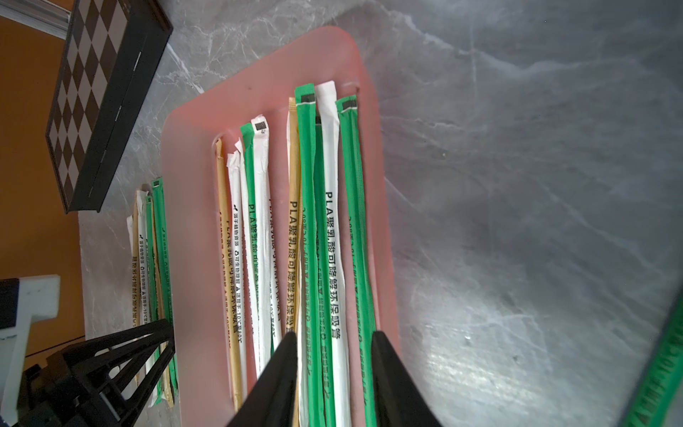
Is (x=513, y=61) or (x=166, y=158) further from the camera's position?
(x=166, y=158)

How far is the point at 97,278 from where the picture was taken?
414 mm

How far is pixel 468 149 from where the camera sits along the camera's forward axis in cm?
12.4

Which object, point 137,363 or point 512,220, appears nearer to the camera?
point 512,220

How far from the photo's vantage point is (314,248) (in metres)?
0.161

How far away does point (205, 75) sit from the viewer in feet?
0.778

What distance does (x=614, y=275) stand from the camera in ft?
0.324

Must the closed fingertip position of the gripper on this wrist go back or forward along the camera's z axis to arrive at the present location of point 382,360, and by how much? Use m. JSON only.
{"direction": "back", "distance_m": 0.018}

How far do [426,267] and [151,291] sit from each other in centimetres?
32.9

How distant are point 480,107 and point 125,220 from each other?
1.466 feet

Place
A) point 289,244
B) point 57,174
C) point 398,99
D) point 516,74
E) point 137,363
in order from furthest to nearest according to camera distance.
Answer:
point 57,174, point 137,363, point 289,244, point 398,99, point 516,74

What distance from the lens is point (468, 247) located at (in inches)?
4.94

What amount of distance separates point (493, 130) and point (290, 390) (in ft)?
0.452

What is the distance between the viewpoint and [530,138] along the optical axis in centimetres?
11.1

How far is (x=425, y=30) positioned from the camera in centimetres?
13.3

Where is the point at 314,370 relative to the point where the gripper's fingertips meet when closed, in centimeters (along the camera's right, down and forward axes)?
(-1.5, 5.4, 7.1)

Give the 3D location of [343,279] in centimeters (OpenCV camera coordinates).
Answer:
(0.6, 4.4, 16.0)

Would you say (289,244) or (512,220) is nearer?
(512,220)

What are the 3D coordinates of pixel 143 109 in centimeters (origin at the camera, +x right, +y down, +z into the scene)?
(-24.7, -12.0, 30.8)

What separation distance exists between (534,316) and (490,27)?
13.2 centimetres

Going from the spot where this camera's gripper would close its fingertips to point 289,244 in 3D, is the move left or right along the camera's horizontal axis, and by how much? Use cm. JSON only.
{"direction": "left", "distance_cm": 3.3}

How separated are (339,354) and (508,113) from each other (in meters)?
0.159

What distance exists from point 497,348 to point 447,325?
2.4cm

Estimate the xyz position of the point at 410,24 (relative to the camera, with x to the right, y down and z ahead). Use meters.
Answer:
(0.043, -0.099, 0.137)

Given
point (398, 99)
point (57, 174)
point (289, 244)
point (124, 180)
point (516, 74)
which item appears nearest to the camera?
point (516, 74)

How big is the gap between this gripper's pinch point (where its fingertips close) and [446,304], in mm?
71

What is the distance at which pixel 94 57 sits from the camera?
0.936ft
